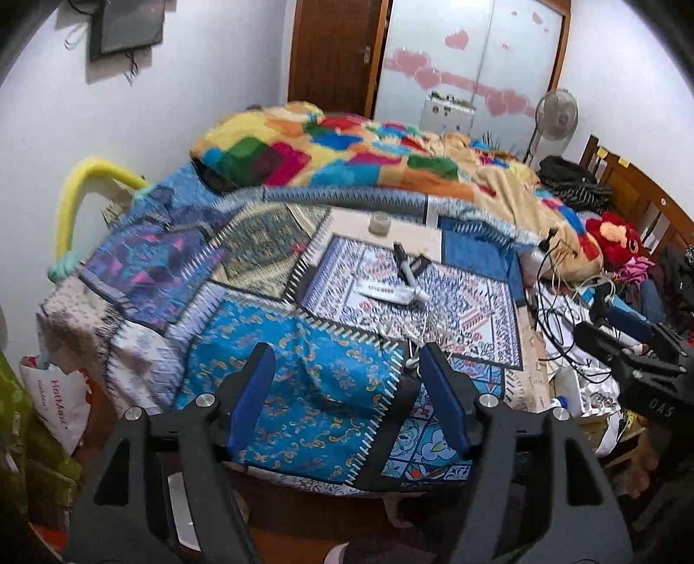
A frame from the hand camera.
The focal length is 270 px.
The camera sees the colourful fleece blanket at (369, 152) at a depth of 69cm.
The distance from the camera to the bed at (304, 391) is 28cm.
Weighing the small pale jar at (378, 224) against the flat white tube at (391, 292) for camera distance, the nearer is the flat white tube.
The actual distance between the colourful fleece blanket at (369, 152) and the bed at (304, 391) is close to 64cm.
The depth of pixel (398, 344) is 31cm.
